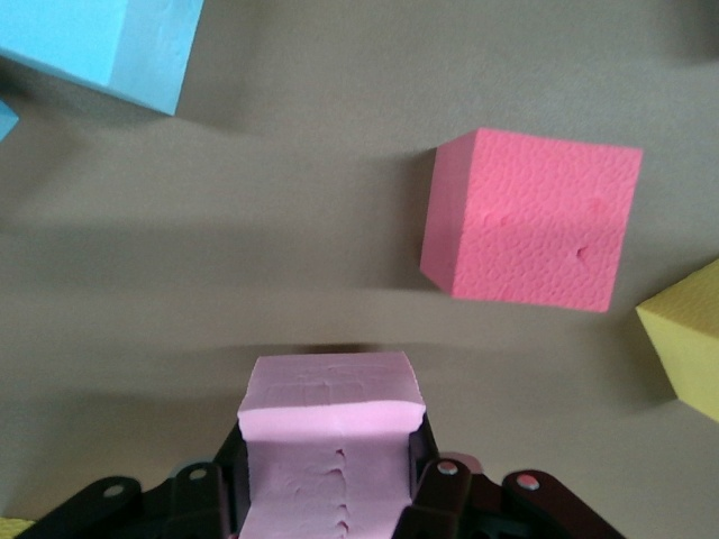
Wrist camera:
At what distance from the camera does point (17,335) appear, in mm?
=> Around 205 mm.
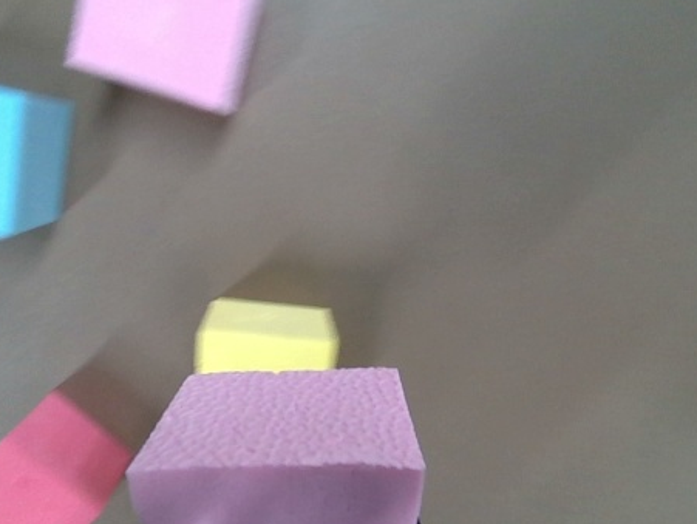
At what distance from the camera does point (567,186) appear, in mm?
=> Around 333 mm.
